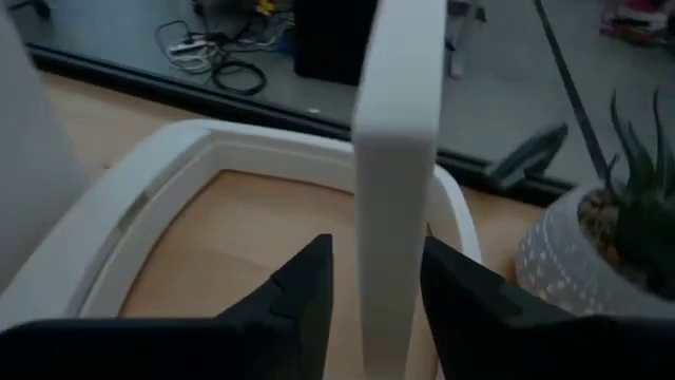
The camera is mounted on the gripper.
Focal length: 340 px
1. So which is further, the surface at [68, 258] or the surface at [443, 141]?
the surface at [443, 141]
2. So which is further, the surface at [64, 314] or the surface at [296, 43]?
the surface at [296, 43]
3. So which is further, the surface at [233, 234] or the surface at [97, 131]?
the surface at [97, 131]
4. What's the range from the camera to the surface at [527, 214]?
28 centimeters
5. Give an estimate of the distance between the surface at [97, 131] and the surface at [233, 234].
17 centimeters
